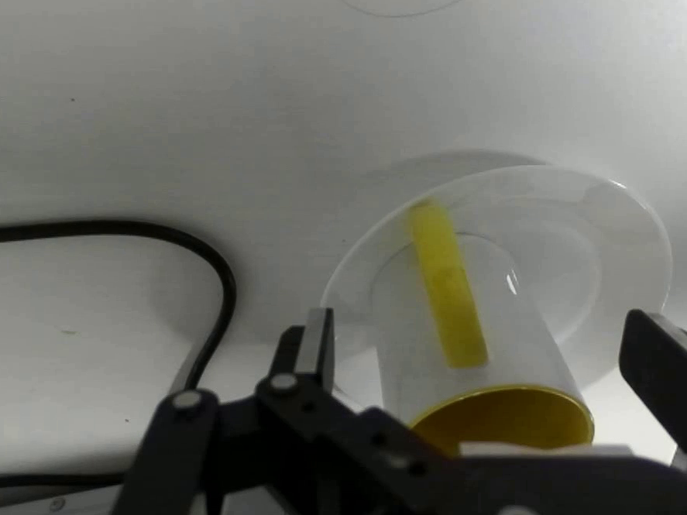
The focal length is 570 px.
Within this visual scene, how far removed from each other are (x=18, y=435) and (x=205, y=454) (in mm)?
310

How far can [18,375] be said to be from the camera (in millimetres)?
314

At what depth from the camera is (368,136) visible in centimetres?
23.8

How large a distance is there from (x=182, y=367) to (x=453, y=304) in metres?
0.18

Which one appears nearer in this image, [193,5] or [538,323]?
[193,5]

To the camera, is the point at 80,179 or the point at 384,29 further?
the point at 80,179

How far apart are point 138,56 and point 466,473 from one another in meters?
0.19

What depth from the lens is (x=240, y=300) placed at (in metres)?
0.29

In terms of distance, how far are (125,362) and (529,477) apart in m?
0.27

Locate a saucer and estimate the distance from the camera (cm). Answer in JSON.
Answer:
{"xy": [630, 248], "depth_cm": 27.8}

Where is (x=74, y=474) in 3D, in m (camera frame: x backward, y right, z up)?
(-0.373, -0.171, -0.139)

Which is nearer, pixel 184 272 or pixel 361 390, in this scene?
pixel 184 272

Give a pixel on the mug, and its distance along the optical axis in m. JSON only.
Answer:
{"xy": [517, 349], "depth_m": 0.206}

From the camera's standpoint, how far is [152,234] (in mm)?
257

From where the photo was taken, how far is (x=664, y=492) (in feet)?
0.29

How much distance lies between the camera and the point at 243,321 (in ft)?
0.98

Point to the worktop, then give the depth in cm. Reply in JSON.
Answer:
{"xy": [77, 147], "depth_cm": 23.5}

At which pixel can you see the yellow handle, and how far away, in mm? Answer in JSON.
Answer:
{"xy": [452, 294], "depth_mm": 193}

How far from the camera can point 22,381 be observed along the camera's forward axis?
0.32 m

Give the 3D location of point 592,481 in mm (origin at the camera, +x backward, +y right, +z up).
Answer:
(-91, 41, -37)

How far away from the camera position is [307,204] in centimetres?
25.7
